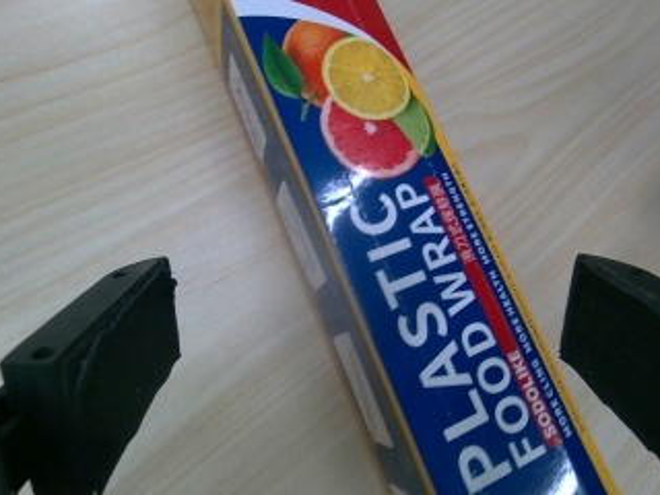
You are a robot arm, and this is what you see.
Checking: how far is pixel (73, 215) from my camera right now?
approximately 6.3 inches
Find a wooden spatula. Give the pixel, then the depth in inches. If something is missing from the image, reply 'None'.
None
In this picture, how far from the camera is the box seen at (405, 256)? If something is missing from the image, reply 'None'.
approximately 5.1 inches
